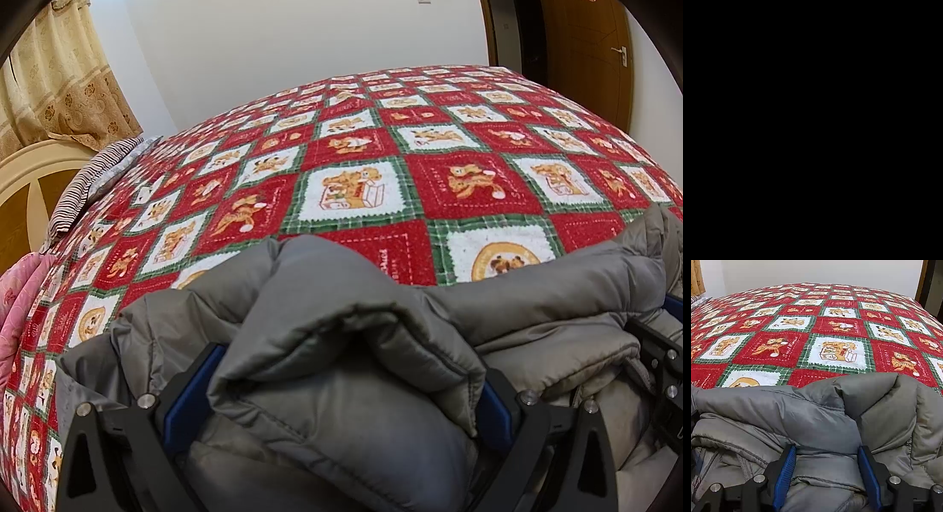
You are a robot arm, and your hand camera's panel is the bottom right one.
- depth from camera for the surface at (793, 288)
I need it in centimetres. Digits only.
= 62.9
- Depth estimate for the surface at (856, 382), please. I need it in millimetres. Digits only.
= 112
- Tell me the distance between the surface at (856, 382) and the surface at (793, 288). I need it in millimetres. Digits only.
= 711
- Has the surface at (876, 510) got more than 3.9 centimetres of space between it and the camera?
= yep
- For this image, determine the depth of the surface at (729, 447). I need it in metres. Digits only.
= 0.096
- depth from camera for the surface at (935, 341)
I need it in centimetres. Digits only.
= 26.8
